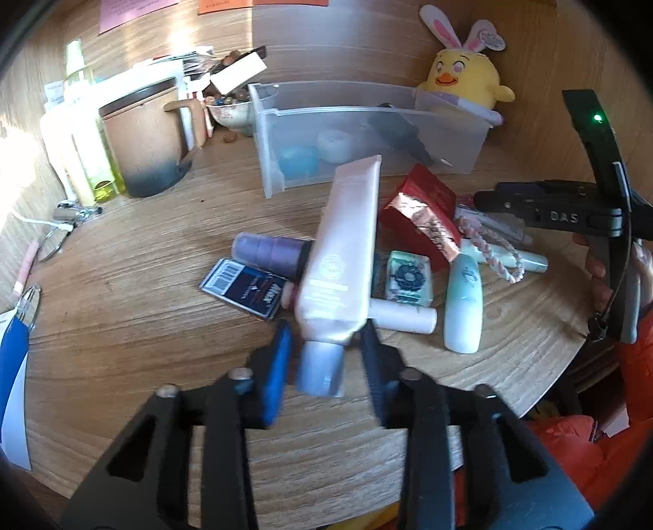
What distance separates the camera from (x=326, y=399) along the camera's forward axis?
109mm

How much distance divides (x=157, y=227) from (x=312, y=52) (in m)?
0.374

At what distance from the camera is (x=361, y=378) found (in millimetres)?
116

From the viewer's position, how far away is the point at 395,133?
20.0 cm

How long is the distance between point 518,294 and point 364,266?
0.135m

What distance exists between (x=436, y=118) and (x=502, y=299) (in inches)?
6.78

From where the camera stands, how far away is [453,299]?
135 millimetres

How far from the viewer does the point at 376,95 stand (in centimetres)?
30.1

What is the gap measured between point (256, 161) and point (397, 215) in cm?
18.8

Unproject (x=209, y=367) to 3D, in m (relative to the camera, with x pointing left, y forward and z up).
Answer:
(0.062, 0.115, -0.055)

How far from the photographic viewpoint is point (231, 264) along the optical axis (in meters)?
0.150

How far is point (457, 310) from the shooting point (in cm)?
13.0

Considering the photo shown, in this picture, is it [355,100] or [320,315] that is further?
[355,100]

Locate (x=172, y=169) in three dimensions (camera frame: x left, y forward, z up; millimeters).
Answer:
(158, 210, 97)

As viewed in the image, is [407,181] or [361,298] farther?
[407,181]

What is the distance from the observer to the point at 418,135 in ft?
0.679

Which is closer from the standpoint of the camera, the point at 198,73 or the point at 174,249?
the point at 174,249

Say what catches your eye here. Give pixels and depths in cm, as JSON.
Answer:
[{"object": "glossy pink tube", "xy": [343, 253], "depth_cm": 12.5}]
